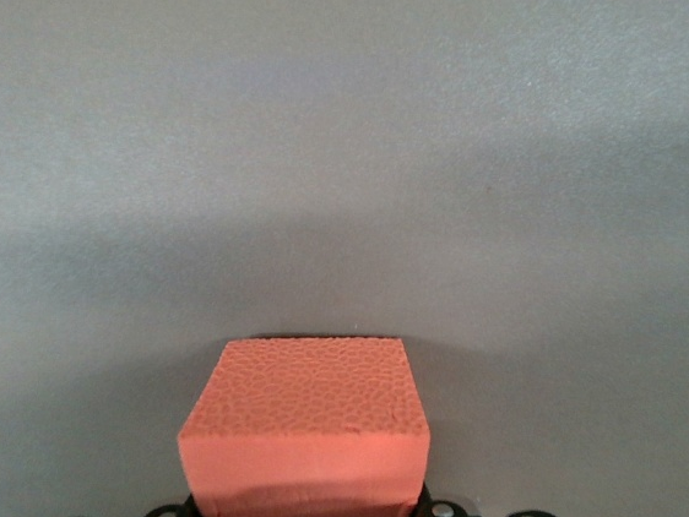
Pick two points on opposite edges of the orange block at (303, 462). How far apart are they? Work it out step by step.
Real span: about 5.8 cm
Endpoints: (183, 462), (426, 462)
Apparent span = 426 - 183 = 243 px
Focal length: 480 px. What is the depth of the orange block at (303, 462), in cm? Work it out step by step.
Depth = focal length * real span / apparent span = 480 * 5.8 / 243 = 11.5 cm
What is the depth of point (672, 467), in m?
0.170
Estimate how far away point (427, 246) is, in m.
0.157
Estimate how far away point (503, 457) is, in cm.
17.4
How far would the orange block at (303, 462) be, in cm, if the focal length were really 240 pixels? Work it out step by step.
Depth = focal length * real span / apparent span = 240 * 5.8 / 243 = 5.7 cm
